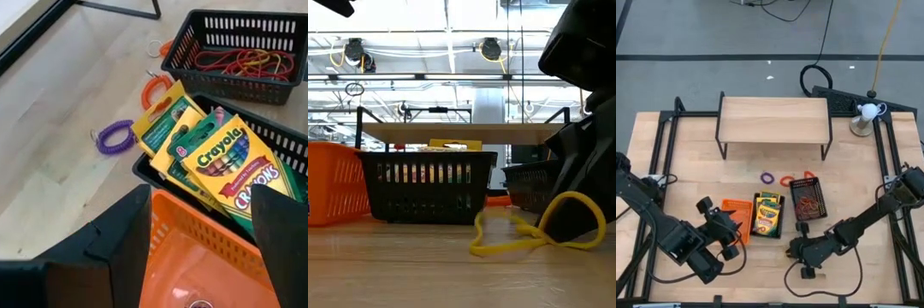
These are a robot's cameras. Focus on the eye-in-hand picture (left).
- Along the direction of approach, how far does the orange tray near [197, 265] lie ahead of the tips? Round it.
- 12 centimeters
